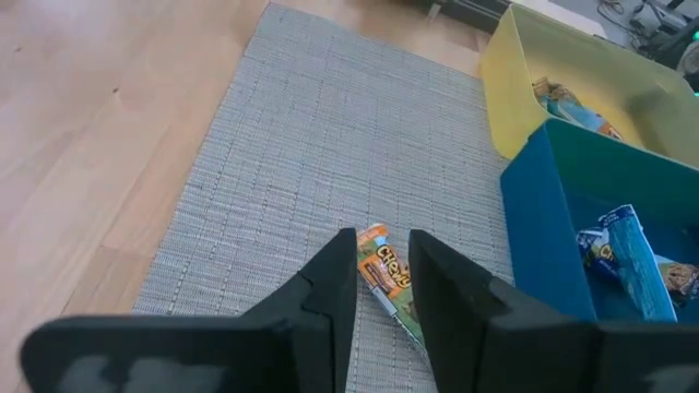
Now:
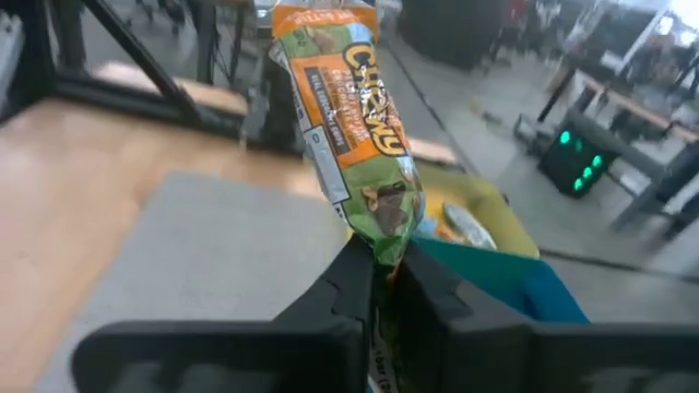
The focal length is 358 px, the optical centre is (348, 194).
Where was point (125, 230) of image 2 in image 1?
[226, 76]
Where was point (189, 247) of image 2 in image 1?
[303, 108]
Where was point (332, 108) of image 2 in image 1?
out of view
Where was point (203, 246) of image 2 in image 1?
[320, 109]
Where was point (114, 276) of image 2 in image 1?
[220, 134]
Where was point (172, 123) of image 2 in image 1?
out of view
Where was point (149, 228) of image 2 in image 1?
[254, 77]
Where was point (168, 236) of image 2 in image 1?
[278, 90]
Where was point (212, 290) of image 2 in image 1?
[335, 168]
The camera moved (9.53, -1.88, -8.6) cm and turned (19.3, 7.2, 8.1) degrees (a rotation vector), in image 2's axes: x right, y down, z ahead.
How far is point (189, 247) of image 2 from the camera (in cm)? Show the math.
Match in image 1: (303, 108)
Lens distortion: small
Corrected for the turn = (303, 108) rotated by (-19.3, -7.2, -8.1) degrees = (254, 240)
Shift in x = 254 - 189 = 65 px
Pixels from centre = 254 - 348 = -94 px
Depth = (focal length × move right - pixels from centre × move ahead) / shift = (358 × 9.53 - (-94) × (-8.6)) / 65 = (3411.74 - 808.4) / 65 = 2603.34 / 65 = 40.1 cm
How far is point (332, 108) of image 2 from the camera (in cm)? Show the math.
Match in image 1: out of view, so can't triangulate
Estimated depth ≈ 9.9 cm
